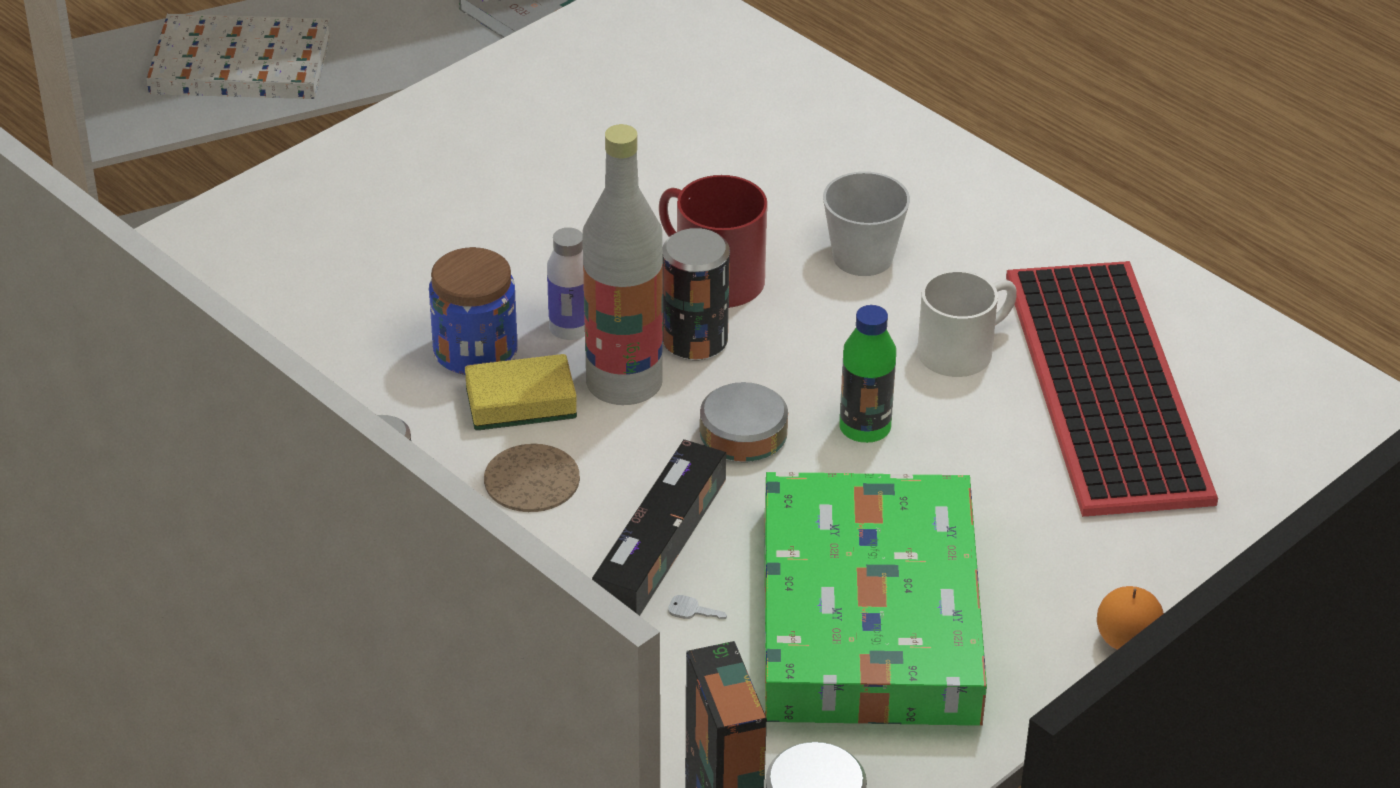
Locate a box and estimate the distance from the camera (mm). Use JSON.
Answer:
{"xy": [662, 524], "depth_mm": 2613}

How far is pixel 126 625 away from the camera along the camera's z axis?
2.574m

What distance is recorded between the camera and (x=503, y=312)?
278.3 centimetres

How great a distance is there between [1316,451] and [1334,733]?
1.977ft

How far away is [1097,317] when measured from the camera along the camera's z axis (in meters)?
2.874

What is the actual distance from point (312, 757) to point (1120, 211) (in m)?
2.069

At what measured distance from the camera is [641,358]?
108.64 inches

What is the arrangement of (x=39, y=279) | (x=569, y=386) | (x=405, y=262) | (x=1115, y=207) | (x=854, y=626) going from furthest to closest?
(x=1115, y=207), (x=405, y=262), (x=569, y=386), (x=854, y=626), (x=39, y=279)

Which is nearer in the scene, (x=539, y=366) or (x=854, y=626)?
(x=854, y=626)

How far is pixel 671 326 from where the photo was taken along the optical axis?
9.264 ft

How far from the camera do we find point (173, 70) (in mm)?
3789

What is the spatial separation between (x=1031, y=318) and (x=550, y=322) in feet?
1.592

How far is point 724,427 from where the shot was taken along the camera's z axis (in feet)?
8.919

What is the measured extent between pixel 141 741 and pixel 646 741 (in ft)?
2.925

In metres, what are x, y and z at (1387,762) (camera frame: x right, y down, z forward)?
(0.561, 0.300, 2.324)

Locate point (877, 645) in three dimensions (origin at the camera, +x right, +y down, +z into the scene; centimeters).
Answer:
(15.5, 21.9, 248.4)

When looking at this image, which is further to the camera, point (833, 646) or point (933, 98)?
point (933, 98)

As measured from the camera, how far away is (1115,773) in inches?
75.54
